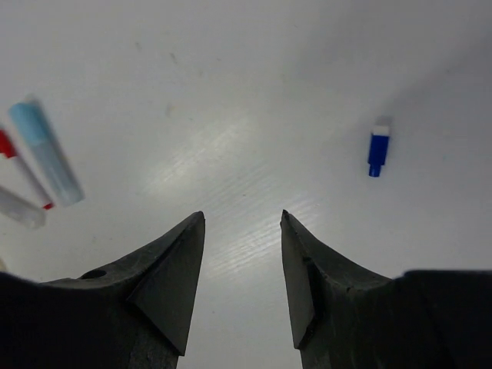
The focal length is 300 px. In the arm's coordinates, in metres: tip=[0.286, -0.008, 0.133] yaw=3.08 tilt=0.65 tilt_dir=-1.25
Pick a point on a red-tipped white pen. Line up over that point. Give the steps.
Red-tipped white pen: at (8, 149)
Spot straight below the gripper: (288, 164)
Error right in the image ≈ -0.323 m
Error up in the image ≈ 0.001 m
Image right, in the arm's axes = (cos(yaw), sin(yaw)) = (cos(3.08), sin(3.08)) = (-0.998, 0.062)
Image up, in the arm's axes = (-sin(yaw), cos(yaw)) = (-0.062, -0.998)
Move = error right × image right + error up × image up = -0.323 × (-0.998, 0.062) + 0.001 × (-0.062, -0.998) = (0.322, -0.021) m
New position = tip + move = (0.286, -0.008) + (0.322, -0.021) = (0.608, -0.029) m
Distance to move = √(0.322² + (-0.021)²) = 0.323 m
Lined up to begin with (within 0.02 m)? 0.323 ≥ 0.02, so no
